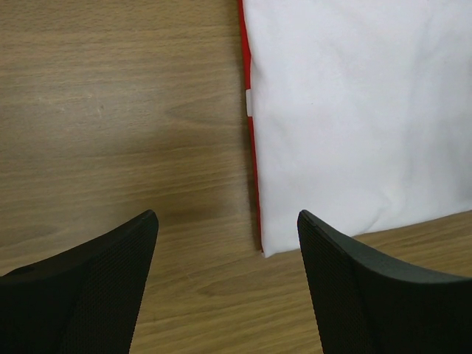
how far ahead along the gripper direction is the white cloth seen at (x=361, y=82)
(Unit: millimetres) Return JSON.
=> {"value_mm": 118}
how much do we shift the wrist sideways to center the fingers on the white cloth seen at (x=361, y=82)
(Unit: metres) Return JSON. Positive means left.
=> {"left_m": -0.102}
